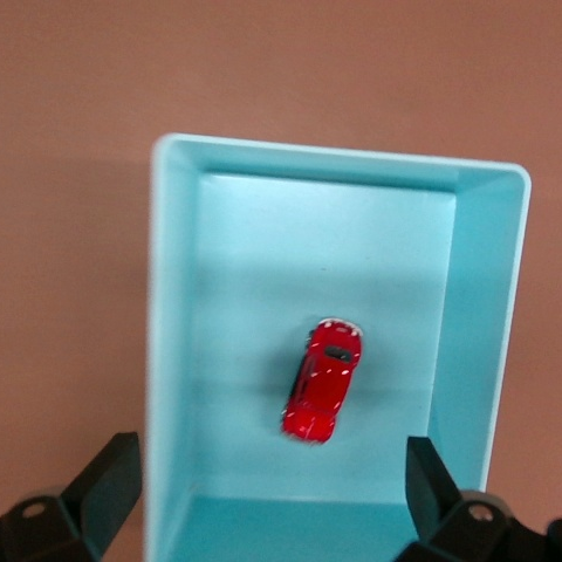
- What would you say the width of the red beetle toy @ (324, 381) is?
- 0.04 meters or so.
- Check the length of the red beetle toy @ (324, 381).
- Looks like 0.11 meters.
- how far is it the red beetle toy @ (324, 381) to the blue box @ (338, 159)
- Roughly 0.17 meters.
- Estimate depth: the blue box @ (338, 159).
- It's 0.30 meters away.
